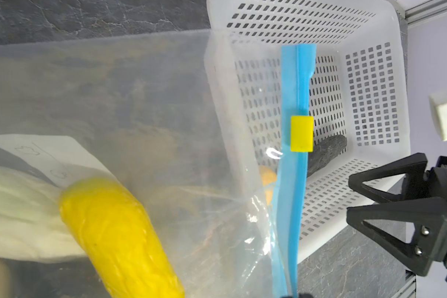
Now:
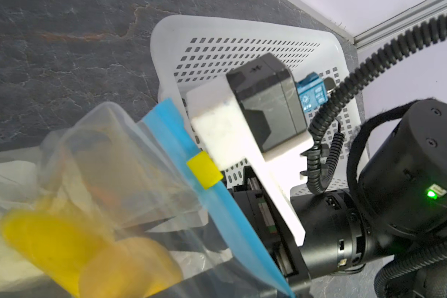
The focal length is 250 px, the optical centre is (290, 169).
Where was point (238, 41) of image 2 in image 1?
[292, 2]
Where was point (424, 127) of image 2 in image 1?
moved
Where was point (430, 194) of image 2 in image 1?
moved
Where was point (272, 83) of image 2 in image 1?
moved
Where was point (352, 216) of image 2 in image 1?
moved
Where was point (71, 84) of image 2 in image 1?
[121, 37]
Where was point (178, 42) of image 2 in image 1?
out of view
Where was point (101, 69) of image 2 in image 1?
[150, 23]
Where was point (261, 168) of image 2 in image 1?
moved
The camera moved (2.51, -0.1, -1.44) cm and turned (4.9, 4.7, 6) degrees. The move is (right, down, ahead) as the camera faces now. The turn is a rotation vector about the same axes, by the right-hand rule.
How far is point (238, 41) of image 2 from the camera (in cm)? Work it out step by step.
Same point in image 1: (292, 2)
Lens distortion: small, but non-square pixels can throw off triangulation
Depth: about 29.7 cm
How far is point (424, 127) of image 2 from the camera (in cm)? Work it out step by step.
Same point in image 1: it moved, so can't triangulate
Depth: about 13.2 cm
